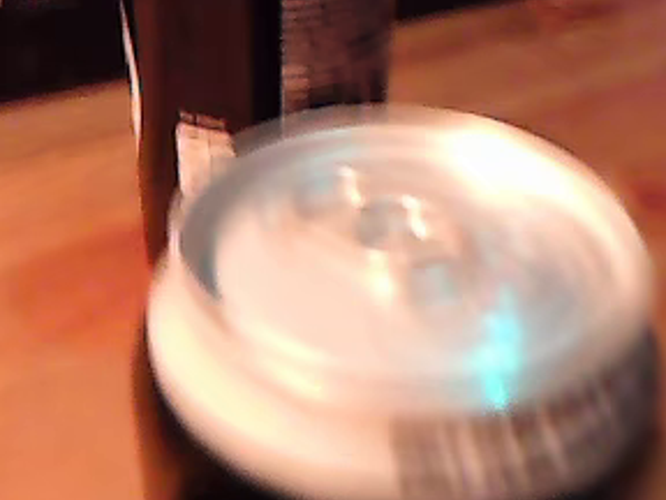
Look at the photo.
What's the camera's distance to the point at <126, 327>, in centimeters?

28.1 cm or so.

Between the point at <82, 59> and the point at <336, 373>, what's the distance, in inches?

Straight line: 11.9 in.

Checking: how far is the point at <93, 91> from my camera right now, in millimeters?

The depth is 390 mm.

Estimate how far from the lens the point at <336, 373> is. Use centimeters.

10.2 cm.

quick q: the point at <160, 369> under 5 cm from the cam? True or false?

false

